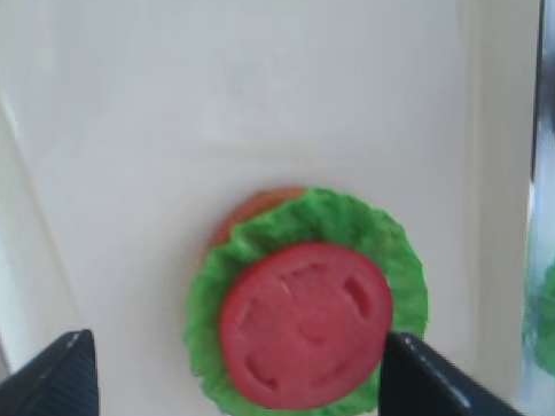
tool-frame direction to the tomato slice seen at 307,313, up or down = down
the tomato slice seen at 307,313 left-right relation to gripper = right
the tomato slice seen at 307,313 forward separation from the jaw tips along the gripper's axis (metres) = 0.11
